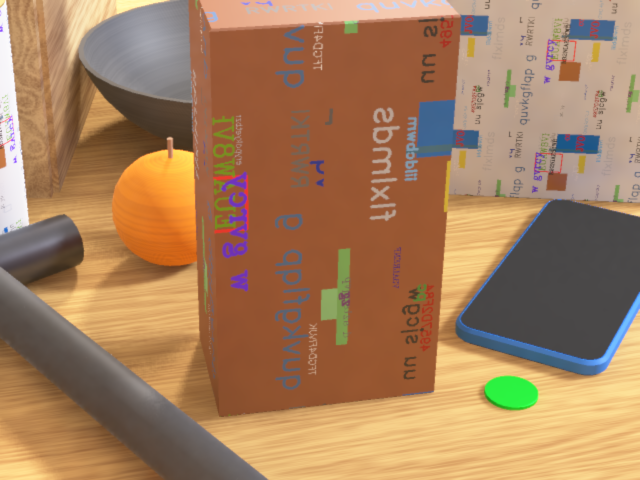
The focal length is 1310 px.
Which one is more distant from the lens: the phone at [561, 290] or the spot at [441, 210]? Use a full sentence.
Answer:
Of the phone at [561, 290] and the spot at [441, 210], the more remote from the camera is the phone at [561, 290].
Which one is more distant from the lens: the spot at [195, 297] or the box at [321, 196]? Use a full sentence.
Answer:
Of the spot at [195, 297] and the box at [321, 196], the more remote from the camera is the spot at [195, 297].
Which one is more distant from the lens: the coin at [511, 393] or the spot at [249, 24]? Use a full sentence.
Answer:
Of the coin at [511, 393] and the spot at [249, 24], the more remote from the camera is the coin at [511, 393].
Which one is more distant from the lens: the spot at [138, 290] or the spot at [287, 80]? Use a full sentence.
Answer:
Of the spot at [138, 290] and the spot at [287, 80], the more remote from the camera is the spot at [138, 290].
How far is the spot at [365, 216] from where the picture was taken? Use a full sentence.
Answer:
Relative to the camera, the spot at [365, 216] sits at a depth of 514 mm.
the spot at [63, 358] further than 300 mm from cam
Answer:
yep
